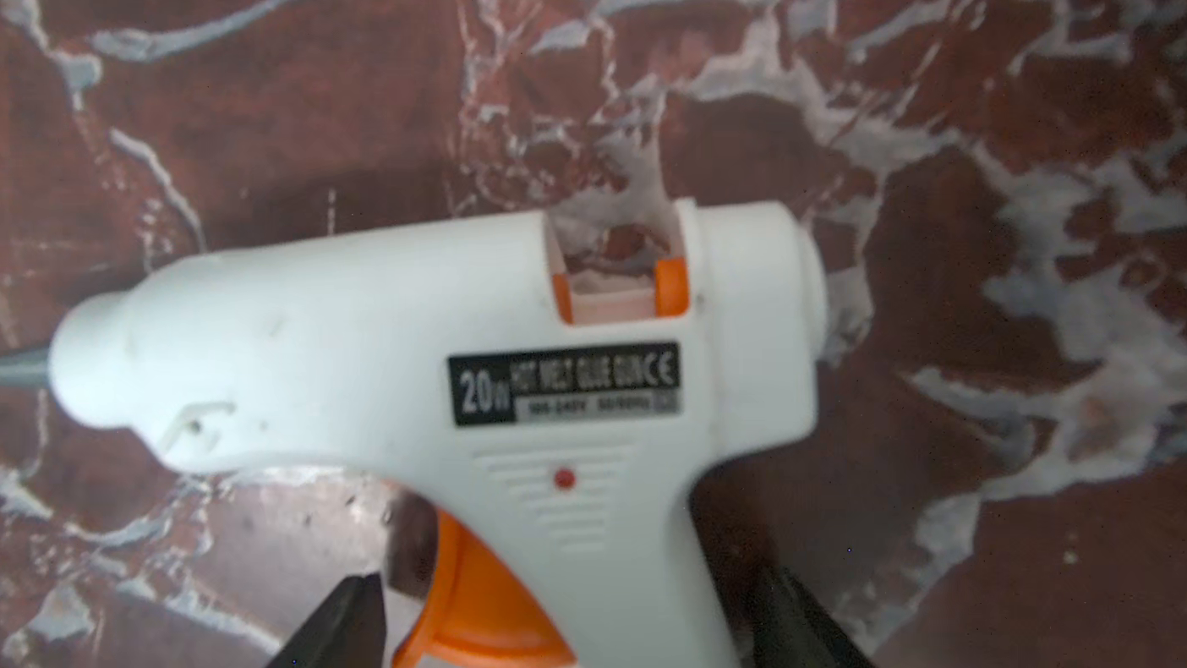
The black label — real length? (Unit: centimeters) Digits only.

2.9

Can you measure the black label at (624, 380) to the white glue gun at (416, 356)? (Unit: centimeters) Digits only.

2.6

